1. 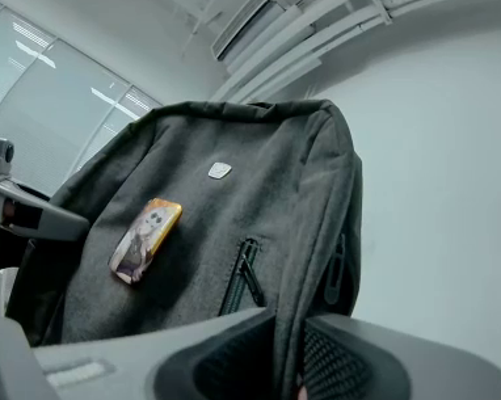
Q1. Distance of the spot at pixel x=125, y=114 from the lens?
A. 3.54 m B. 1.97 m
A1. B.

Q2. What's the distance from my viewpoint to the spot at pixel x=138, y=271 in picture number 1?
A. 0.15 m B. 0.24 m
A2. A.

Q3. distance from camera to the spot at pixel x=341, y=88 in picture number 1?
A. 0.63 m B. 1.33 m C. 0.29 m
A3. B.

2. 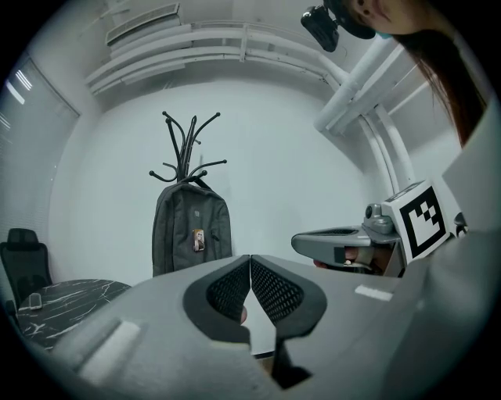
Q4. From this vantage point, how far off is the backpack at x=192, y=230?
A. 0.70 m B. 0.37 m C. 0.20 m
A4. B.

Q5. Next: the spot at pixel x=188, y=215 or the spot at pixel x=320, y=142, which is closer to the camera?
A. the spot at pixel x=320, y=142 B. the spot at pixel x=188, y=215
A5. B.

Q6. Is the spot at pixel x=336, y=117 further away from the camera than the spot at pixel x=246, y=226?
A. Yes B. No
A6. A.

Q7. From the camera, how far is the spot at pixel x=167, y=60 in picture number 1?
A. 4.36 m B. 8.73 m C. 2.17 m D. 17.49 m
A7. C.

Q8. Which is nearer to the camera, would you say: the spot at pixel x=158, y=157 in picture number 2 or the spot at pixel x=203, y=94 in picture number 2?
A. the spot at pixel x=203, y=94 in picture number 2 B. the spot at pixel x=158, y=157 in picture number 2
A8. B.

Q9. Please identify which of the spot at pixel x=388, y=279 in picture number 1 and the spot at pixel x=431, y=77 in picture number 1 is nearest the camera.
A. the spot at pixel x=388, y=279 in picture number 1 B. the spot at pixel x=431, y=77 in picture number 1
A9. A.

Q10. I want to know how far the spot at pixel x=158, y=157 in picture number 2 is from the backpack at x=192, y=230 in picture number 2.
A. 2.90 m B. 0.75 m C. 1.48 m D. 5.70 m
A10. B.

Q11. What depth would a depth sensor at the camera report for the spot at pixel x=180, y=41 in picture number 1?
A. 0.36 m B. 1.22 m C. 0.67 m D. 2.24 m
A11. D.

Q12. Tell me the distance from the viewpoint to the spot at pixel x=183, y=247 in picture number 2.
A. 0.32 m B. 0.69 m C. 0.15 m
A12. A.

